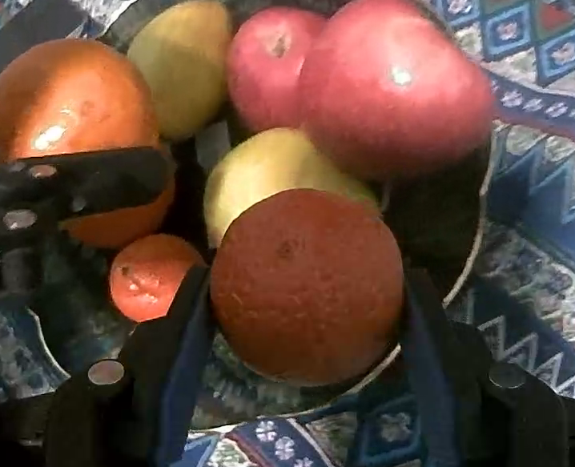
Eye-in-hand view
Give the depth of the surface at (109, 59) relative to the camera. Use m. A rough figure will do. 0.15 m.
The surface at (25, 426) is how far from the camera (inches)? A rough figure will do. 3 in.
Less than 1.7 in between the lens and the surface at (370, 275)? Nope.
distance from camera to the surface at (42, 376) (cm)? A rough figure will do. 24 cm.
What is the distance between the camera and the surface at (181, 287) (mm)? 111 mm.
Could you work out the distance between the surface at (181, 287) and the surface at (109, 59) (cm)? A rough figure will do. 8 cm.
